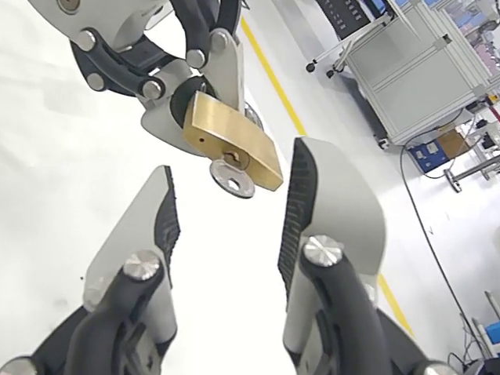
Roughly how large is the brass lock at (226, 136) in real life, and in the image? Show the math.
Actual size ≈ 4.7 cm
Edges: (185, 113), (280, 167)
Size in pixels = √((280 - 185)² + (167 - 113)²) = 109 px
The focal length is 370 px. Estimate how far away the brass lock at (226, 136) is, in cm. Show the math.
Depth = focal length × actual size / size in pixels = 370 × 4.7 / 109 = 16.0 cm
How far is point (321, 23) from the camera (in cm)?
357.7
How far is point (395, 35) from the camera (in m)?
2.828
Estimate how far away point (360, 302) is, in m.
0.075
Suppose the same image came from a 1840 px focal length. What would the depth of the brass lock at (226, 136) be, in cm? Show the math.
Depth = focal length × actual size / size in pixels = 1840 × 4.7 / 109 = 79.3 cm
